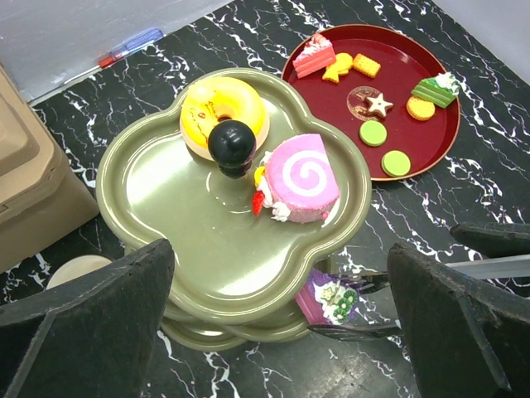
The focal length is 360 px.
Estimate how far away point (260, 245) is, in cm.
26.4
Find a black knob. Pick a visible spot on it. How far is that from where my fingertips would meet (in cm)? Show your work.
Where the fingertips would meet: at (279, 245), depth ≈ 14.9 cm
Black knob: at (231, 137), depth ≈ 20.9 cm
Forward = object depth - fingertip depth = 20.9 - 14.9 = 6.0 cm
Right of the fingertips ≈ -2.9 cm
Down from the fingertips ≈ -5.6 cm
Total distance = sqrt(forward^2 + right^2 + down^2) = sqrt(6.0^2 + (-2.9)^2 + (-5.6)^2) = 8.7 cm
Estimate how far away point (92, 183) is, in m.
0.521
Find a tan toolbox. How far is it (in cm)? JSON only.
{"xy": [16, 201], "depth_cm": 32.7}
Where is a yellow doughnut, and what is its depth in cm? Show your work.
Position in the image: (222, 99)
Opposite edges: (180, 126), (264, 104)
Size in pixels = sqrt((264 - 180)^2 + (126 - 104)^2) = 87 px
Real size ≈ 6.5 cm
Depth = focal length * real size / size in pixels = 360 * 6.5 / 87 = 26.9 cm
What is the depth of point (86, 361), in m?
0.085
